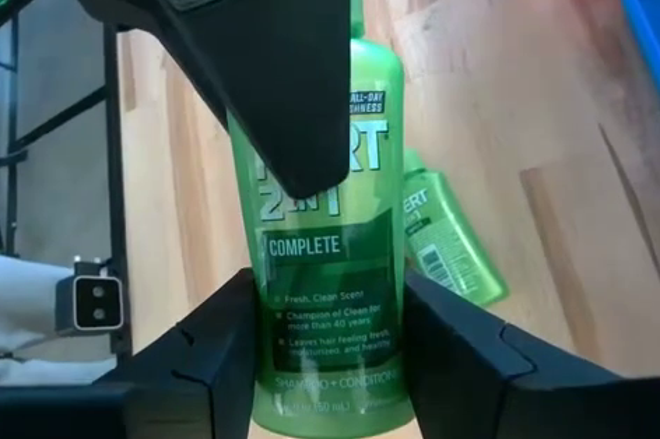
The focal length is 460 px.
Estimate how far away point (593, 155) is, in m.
0.238
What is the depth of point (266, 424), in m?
0.092
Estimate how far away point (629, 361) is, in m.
0.215
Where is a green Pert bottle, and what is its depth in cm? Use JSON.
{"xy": [326, 245], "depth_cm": 8.4}
